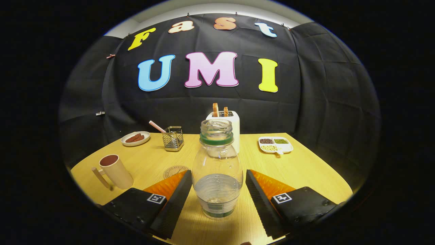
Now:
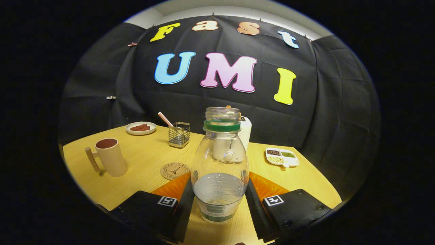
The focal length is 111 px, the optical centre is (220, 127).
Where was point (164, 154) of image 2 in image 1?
[163, 160]
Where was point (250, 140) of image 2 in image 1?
[241, 132]
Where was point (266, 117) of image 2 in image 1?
[254, 108]
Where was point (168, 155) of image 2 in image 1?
[166, 160]
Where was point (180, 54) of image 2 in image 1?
[160, 59]
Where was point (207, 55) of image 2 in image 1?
[187, 56]
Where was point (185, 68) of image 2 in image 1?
[167, 72]
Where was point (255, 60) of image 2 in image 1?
[235, 54]
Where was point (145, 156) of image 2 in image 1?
[147, 164]
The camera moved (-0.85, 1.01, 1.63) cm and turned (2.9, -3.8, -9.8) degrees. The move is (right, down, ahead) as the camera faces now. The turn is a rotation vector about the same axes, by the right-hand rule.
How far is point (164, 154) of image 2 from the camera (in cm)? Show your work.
In image 1: (163, 160)
Lens distortion: too large to triangulate
Estimated depth ≈ 34.9 cm
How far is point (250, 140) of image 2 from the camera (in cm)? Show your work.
In image 1: (241, 132)
Lens distortion: small
Corrected for the turn = (241, 132) rotated by (-2.9, 3.8, 9.8) degrees = (247, 142)
Parallax in x = 247 − 250 = -3 px, too small to triangulate
Estimated depth ≈ 71.3 cm
